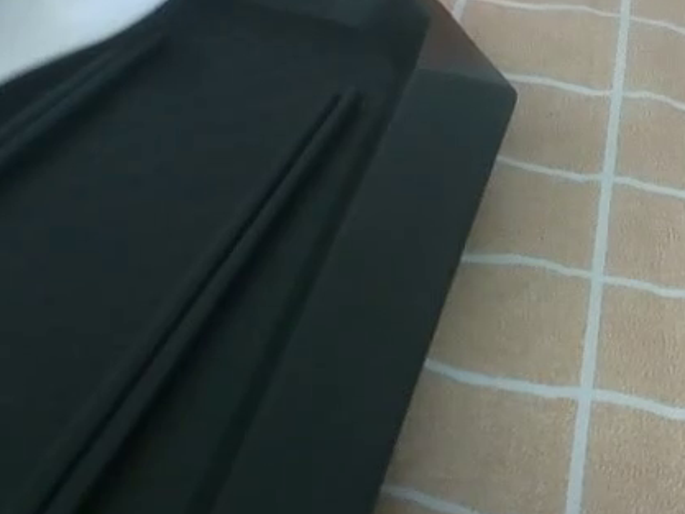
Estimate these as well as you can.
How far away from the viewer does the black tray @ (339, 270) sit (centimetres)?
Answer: 31.5 centimetres
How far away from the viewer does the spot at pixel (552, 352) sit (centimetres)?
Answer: 33.1 centimetres
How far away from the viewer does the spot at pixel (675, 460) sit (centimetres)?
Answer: 30.5 centimetres
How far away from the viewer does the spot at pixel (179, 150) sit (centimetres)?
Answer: 37.2 centimetres
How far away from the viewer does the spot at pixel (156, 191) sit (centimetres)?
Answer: 36.0 centimetres
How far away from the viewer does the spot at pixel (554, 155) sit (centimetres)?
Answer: 39.1 centimetres
